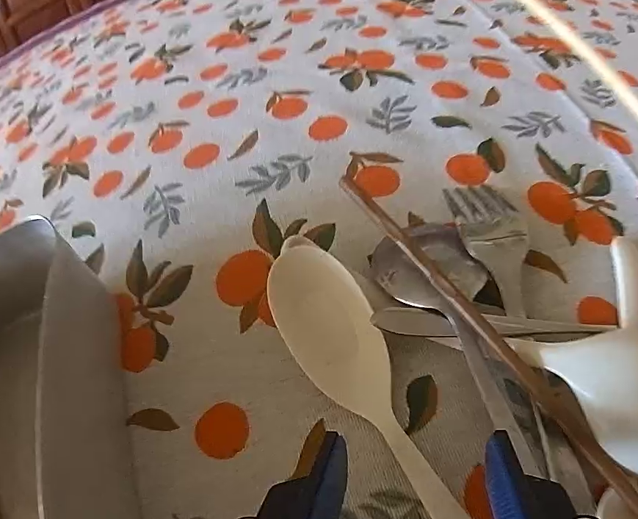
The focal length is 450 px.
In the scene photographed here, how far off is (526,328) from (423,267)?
4.3cm

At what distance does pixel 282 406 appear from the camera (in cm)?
15.2

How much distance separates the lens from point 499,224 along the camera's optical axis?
0.166m

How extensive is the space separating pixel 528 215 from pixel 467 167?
40 mm

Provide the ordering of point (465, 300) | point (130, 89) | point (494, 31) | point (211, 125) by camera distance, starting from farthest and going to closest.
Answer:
point (130, 89) > point (494, 31) > point (211, 125) > point (465, 300)

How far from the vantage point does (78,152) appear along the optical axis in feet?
0.918

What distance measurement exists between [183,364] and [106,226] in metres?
0.103

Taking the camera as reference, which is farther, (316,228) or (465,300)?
(316,228)

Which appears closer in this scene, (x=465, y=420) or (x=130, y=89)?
(x=465, y=420)

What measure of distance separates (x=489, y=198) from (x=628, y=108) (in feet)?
0.478

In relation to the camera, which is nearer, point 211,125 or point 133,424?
point 133,424

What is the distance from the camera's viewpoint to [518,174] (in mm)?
200

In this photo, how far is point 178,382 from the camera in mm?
165

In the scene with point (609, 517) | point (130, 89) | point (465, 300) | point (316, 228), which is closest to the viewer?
point (609, 517)

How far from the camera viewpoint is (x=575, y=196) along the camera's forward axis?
18.8 centimetres

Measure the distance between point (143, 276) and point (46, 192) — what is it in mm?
131

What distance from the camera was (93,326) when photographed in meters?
0.158

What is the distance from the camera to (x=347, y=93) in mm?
257

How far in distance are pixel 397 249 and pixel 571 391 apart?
8.4 centimetres

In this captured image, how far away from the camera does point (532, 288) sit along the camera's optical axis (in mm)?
162

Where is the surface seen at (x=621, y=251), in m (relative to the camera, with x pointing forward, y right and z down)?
(0.163, 0.128, -0.008)

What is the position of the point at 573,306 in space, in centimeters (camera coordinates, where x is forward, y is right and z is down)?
(15.5, 9.8, 1.6)

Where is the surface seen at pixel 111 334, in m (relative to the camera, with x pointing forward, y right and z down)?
(0.173, -0.087, 0.027)
